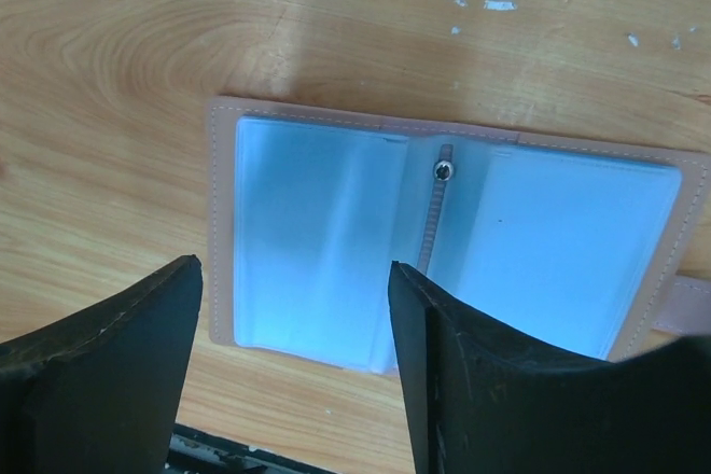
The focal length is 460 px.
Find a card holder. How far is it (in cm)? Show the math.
Position in the image: (548, 237)
Opposite edges: (211, 224), (672, 277)
Size in pixels = √((672 − 211)² + (277 − 224)²) = 464 px
Physical size ≈ 16.1 cm
Distance = focal length × physical size ÷ size in pixels = 460 × 16.1 ÷ 464 = 16.0 cm
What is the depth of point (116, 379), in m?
0.09
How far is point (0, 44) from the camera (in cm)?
16.4
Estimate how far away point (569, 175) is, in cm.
14.0
